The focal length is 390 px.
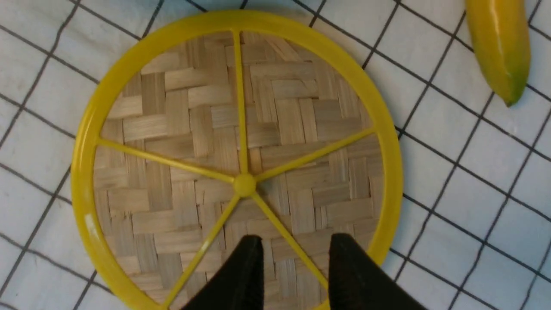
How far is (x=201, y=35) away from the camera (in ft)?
0.84

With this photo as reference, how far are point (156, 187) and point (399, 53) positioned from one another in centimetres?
19.2

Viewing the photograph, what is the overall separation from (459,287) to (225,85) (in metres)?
0.22

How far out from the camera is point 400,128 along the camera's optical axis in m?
0.28

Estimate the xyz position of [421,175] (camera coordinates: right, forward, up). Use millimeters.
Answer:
(100, 284, -10)

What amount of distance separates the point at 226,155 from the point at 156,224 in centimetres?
6.4

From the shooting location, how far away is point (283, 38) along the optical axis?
0.855ft

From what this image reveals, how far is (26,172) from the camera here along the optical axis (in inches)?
10.46

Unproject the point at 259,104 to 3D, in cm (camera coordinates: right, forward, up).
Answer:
(-1.6, 25.0, 3.7)

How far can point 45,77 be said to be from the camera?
26.5cm

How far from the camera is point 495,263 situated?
0.956 feet

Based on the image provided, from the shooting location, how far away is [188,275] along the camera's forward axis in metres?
0.25

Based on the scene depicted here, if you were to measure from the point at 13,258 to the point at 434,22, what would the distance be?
337 millimetres

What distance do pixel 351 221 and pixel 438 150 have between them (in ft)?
0.28

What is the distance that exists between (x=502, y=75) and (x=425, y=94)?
0.162ft

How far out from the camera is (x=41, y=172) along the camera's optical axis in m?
0.27

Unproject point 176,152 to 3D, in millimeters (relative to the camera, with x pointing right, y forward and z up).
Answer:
(-68, 249, 6)

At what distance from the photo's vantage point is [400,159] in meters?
0.27
